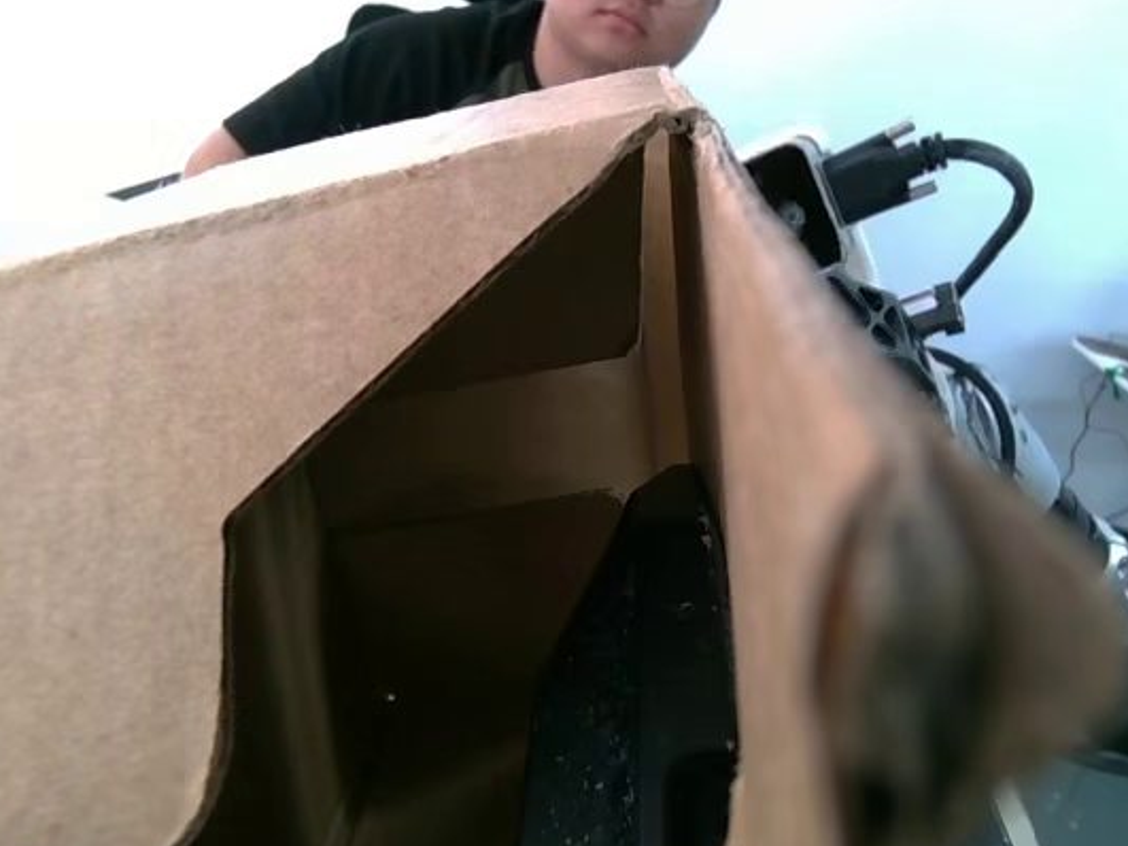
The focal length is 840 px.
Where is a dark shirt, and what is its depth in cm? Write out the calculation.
Pixel: (430, 62)
Opposite edges: (254, 101), (534, 36)
Size in pixels = sqrt((534 - 254)**2 + (101 - 36)**2) = 287 px
Physical size ~ 32.9 cm
Distance from the camera = focal length * physical size / size in pixels = 840 * 32.9 / 287 = 96.3 cm
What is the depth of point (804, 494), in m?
0.068
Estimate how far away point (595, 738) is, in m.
0.066
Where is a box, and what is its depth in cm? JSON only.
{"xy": [298, 451], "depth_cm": 5.5}
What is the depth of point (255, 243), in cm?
5.7
